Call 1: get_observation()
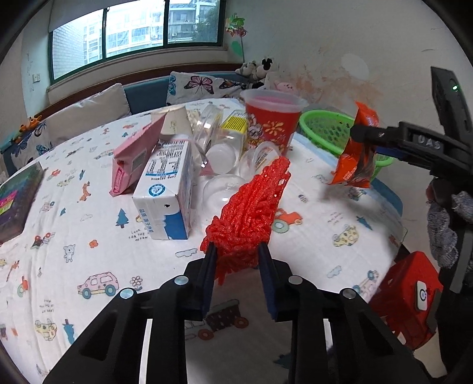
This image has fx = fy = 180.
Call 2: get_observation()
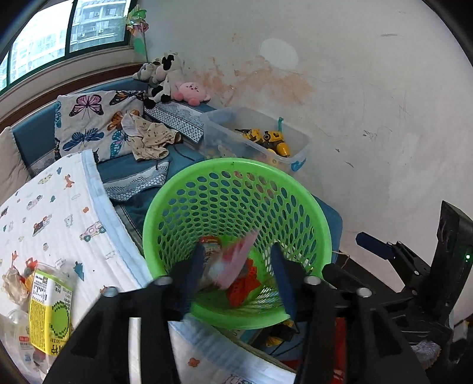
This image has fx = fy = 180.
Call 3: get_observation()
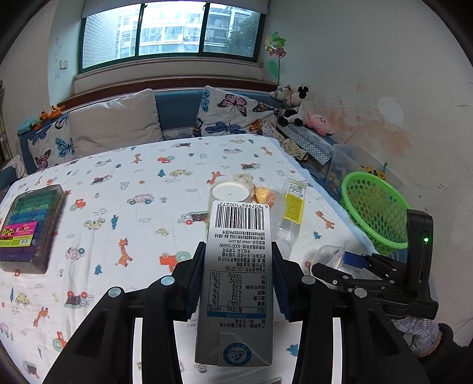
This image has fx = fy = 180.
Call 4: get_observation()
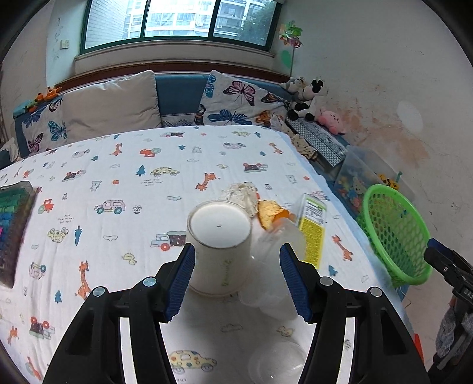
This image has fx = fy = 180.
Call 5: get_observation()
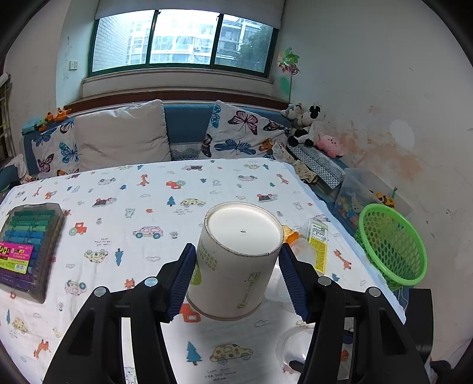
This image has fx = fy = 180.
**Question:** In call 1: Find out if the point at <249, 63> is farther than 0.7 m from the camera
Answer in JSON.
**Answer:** {"answer": true}

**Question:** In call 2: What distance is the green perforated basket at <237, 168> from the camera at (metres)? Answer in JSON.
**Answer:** {"answer_m": 0.326}

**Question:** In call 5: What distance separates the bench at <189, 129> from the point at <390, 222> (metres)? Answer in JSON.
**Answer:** {"answer_m": 1.159}

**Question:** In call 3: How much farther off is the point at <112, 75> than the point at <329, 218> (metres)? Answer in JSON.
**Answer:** {"answer_m": 0.761}

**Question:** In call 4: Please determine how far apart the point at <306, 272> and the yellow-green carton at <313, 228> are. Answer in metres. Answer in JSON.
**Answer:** {"answer_m": 0.129}

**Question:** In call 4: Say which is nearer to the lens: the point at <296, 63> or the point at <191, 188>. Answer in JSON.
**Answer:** {"answer": "point at <191, 188>"}

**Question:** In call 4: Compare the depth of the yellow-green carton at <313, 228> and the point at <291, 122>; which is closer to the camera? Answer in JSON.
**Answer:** {"answer": "yellow-green carton at <313, 228>"}

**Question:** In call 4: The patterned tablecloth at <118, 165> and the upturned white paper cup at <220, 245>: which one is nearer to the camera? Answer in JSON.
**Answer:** {"answer": "upturned white paper cup"}

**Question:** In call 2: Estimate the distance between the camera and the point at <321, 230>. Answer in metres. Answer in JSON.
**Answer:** {"answer_m": 0.251}

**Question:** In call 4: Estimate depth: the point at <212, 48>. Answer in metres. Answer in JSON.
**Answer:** {"answer_m": 1.258}

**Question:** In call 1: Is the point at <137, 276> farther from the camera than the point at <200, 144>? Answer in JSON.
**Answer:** {"answer": false}

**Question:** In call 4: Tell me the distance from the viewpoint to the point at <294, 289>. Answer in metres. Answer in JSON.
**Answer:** {"answer_m": 0.084}

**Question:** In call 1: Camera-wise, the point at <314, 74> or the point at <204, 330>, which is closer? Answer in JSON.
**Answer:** {"answer": "point at <204, 330>"}

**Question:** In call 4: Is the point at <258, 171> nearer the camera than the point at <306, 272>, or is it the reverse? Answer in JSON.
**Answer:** {"answer": "point at <306, 272>"}

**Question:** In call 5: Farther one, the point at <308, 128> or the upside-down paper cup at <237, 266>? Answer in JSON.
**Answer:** {"answer": "point at <308, 128>"}

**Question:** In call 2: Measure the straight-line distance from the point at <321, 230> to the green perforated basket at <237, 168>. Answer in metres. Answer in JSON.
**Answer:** {"answer_m": 0.180}

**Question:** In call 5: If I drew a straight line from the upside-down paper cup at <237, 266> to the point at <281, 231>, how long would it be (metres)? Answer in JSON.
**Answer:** {"answer_m": 0.038}

